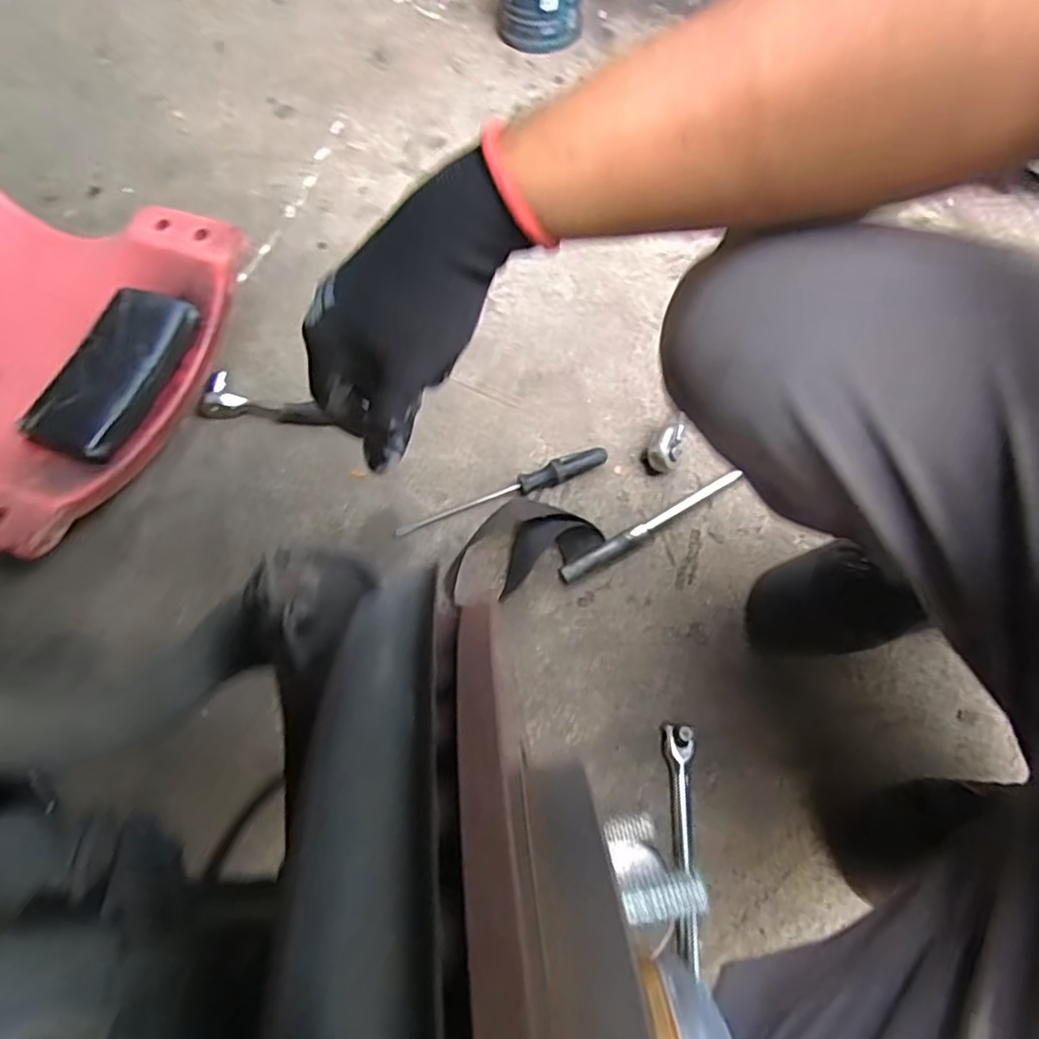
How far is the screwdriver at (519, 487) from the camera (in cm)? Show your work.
Edges: (402, 537), (603, 448)
True size parallel to the image plane ≈ 24.2 cm
Size in pixels = √((603 − 402)² + (537 − 448)²) = 220 px
Focal length ≈ 640 px
Depth = focal length × true size ÷ size in pixels = 640 × 24.2 ÷ 220 = 70.4 cm
